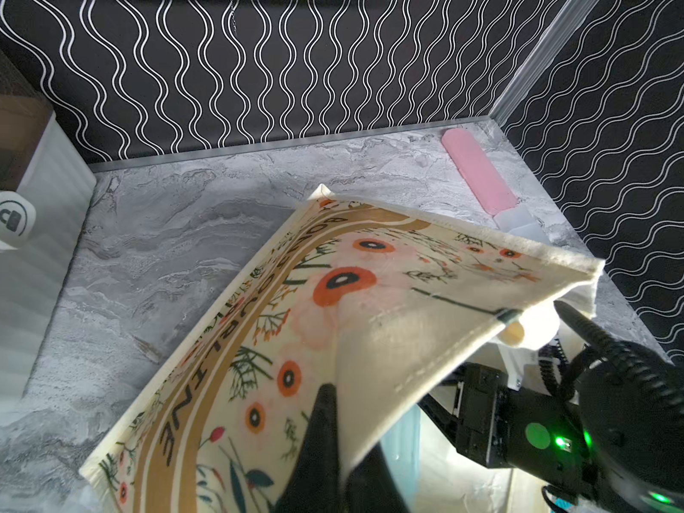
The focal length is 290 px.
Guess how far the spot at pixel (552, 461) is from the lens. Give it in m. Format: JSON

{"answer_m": 0.217}

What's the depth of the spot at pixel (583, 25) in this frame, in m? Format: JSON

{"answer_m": 0.553}

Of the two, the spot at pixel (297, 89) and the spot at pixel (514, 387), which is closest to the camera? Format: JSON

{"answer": "spot at pixel (514, 387)"}

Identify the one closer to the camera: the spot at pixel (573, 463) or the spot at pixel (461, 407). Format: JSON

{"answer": "spot at pixel (573, 463)"}

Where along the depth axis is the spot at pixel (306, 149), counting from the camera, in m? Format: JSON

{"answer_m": 0.571}

